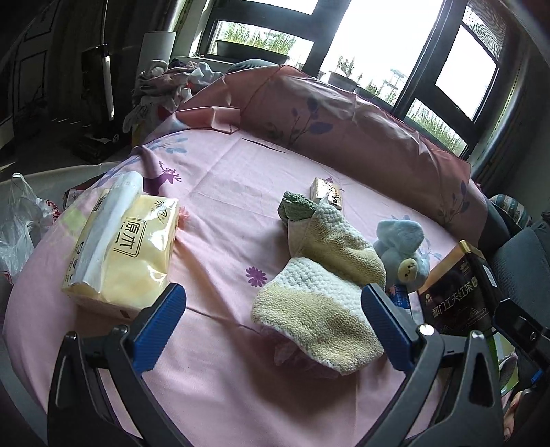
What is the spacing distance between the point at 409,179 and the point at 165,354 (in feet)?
2.24

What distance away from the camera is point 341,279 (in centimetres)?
21.8

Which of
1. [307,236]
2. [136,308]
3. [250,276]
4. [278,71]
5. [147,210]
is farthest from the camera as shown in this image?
[278,71]

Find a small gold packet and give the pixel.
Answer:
(326,192)

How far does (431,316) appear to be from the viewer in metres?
0.24

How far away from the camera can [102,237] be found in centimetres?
10.9

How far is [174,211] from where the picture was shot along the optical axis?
0.19m

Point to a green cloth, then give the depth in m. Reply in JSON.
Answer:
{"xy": [296, 206], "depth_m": 0.253}

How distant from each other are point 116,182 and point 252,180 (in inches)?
8.99

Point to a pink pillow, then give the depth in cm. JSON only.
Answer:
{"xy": [343, 112], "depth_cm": 49.2}

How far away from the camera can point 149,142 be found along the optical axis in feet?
1.24

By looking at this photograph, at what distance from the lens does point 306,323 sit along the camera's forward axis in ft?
0.49

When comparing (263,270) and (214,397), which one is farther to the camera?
(263,270)

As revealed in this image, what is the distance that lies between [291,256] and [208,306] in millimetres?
122

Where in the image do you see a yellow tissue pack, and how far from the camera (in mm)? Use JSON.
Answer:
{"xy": [120, 250], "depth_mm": 130}

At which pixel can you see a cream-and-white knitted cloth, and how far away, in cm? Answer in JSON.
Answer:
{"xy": [319, 274], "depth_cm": 20.3}

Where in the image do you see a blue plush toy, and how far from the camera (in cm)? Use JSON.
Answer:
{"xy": [402, 247], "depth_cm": 23.1}

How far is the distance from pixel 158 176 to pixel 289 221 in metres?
0.19

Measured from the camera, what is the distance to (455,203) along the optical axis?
52.6 cm

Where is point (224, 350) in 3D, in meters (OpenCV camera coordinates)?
(-0.045, 0.111, 0.158)

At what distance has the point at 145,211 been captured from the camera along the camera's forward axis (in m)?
0.17

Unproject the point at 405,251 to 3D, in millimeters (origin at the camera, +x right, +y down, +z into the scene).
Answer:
(162, 33, 226)

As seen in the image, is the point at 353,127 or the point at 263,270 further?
the point at 353,127
